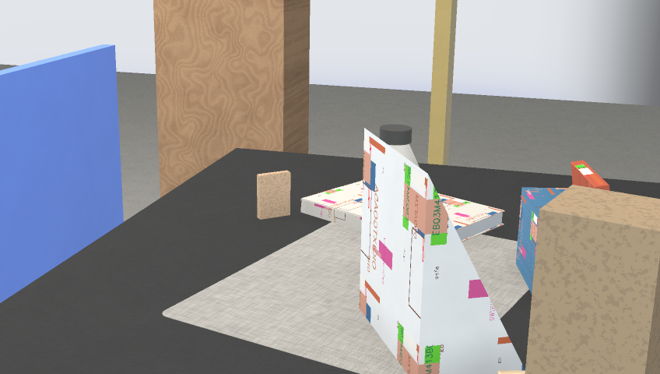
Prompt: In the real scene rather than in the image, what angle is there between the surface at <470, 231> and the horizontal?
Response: 90°.

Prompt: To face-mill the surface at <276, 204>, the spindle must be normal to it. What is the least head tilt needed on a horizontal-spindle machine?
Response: 0°.

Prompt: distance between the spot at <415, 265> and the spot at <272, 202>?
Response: 39.7 centimetres.

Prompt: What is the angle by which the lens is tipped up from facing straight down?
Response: 74°.

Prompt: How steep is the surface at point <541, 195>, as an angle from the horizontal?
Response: 0°.

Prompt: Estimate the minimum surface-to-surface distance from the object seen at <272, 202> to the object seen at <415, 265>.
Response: 26.0 centimetres.

